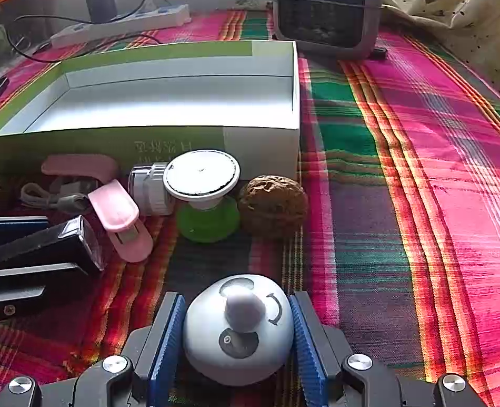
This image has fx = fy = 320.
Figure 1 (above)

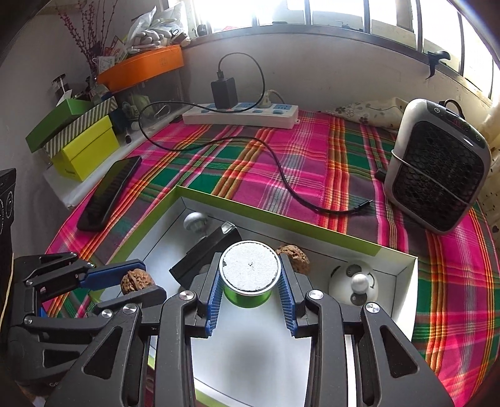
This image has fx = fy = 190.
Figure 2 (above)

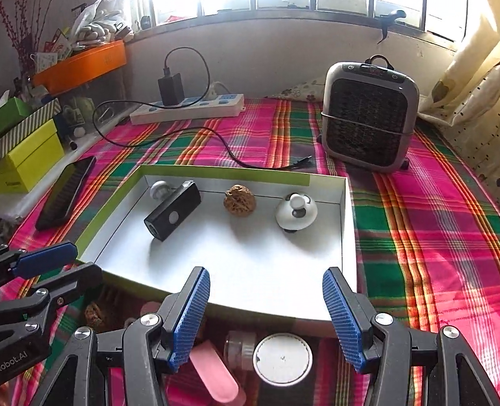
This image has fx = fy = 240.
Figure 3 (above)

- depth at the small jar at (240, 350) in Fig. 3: 5.0 in
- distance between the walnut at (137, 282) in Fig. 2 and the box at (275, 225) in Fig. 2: 4.7 in
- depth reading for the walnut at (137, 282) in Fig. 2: 4.6 in
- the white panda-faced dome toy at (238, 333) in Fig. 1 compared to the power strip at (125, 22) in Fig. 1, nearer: the white panda-faced dome toy
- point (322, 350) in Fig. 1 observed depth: 3.3 in
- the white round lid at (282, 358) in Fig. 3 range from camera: 4.5 in
